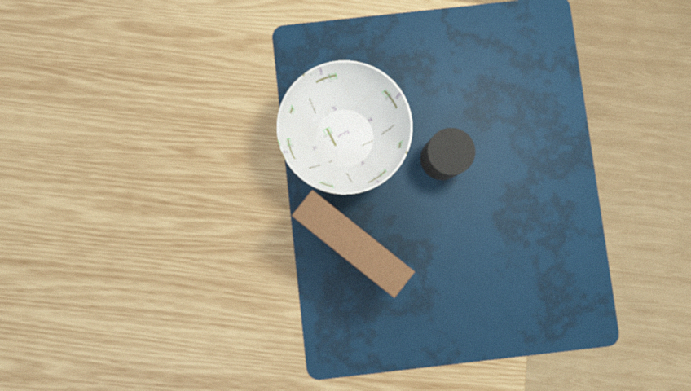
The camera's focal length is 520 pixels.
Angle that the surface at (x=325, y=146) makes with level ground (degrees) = 0
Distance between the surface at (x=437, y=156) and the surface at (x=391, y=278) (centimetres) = 14.4
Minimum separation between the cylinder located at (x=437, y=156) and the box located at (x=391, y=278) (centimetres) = 10.3
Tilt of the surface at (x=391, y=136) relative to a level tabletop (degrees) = 58
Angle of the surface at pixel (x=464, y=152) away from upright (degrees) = 90
